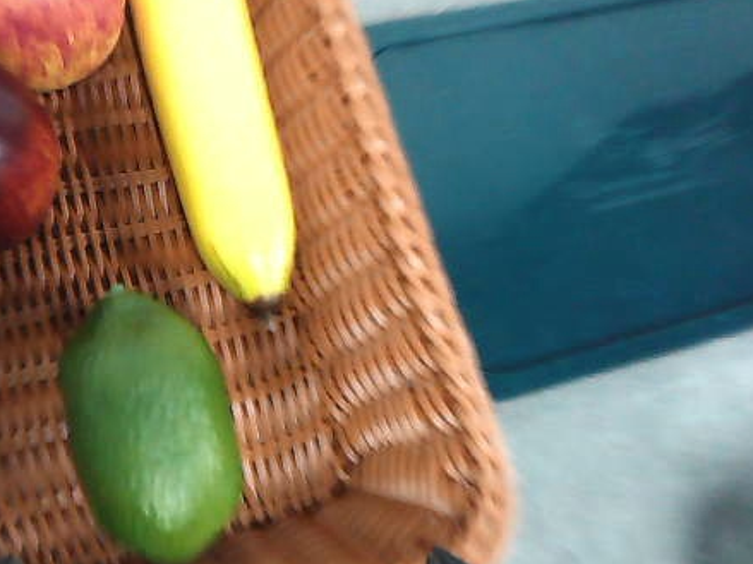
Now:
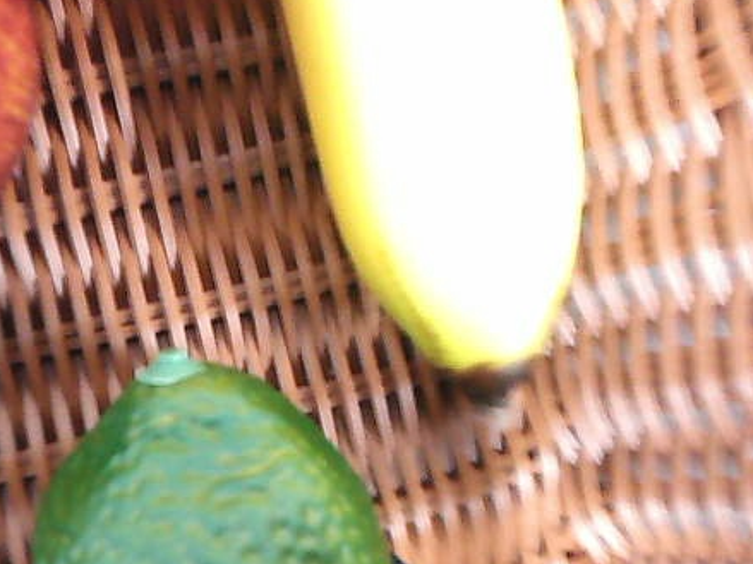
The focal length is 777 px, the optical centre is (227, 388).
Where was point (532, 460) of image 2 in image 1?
[302, 371]
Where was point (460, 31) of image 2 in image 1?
[241, 159]
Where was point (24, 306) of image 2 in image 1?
[40, 292]
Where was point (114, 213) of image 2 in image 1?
[86, 247]
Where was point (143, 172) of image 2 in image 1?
[101, 229]
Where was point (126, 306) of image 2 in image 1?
[93, 291]
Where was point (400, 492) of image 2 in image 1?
[238, 388]
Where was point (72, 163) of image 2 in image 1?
[66, 223]
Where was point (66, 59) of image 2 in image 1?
[63, 176]
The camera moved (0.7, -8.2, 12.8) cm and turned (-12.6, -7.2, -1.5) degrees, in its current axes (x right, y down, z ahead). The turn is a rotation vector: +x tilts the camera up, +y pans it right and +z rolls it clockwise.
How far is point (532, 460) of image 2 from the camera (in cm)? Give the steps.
Match in image 1: (302, 371)
Lens distortion: small
Corrected for the turn = (302, 371) rotated by (12.6, 7.2, 1.5) degrees = (409, 197)
Disparity in y = 197 - 460 = -263 px
Pixels from centre = 197 - 388 = -191 px
Depth = (focal length * move down - pixels from centre * move ahead) / disparity = (777 * (-8.2) - (-191) * 12.8) / (-263) = (-6371.4 - (-2444.8)) / (-263) = -3926.6 / (-263) = 14.9 cm
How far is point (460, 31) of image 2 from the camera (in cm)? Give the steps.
Match in image 1: (241, 159)
Lens distortion: small
Corrected for the turn = (241, 159) rotated by (12.6, 7.2, 1.5) degrees = (355, -45)
Disparity in x = 355 - 460 = -105 px
Pixels from centre = 355 - 227 = 128 px
Depth = (focal length * move right - pixels from centre * move ahead) / disparity = (777 * 0.7 - 128 * 12.8) / (-105) = (543.9 - 1638.4) / (-105) = -1094.5 / (-105) = 10.4 cm
